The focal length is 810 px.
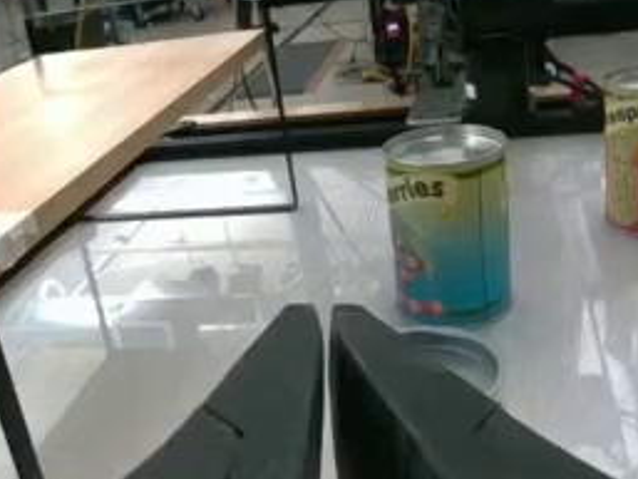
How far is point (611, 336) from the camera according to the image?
0.432 m

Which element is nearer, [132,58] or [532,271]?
[532,271]

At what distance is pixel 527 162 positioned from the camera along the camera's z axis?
67.7 centimetres

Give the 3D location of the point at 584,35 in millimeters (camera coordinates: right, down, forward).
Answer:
(347, -268, 1075)

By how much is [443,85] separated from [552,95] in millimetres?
110

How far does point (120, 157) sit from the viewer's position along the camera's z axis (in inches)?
13.95

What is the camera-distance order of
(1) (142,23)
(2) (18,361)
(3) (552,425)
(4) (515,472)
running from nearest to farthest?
(4) (515,472), (3) (552,425), (2) (18,361), (1) (142,23)

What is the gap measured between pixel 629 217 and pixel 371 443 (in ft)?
1.626

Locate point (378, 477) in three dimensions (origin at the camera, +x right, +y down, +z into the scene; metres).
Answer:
(0.006, 0.023, 0.079)

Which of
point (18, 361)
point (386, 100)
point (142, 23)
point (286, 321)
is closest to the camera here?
point (286, 321)

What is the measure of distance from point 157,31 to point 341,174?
413.7 centimetres

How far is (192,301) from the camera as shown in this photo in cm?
52.7

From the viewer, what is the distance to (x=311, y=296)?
1.686ft

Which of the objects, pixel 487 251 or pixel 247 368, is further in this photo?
pixel 487 251

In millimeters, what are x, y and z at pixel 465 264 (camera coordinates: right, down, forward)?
(77, 13, 441)

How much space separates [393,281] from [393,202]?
0.090m

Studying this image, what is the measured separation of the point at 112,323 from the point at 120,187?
28.1 centimetres

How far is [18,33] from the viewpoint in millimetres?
4595

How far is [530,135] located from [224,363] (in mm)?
408

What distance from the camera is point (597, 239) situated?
0.533m

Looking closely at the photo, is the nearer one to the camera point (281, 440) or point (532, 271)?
point (281, 440)

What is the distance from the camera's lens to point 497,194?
0.433 m

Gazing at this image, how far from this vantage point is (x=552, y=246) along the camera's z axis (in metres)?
0.534
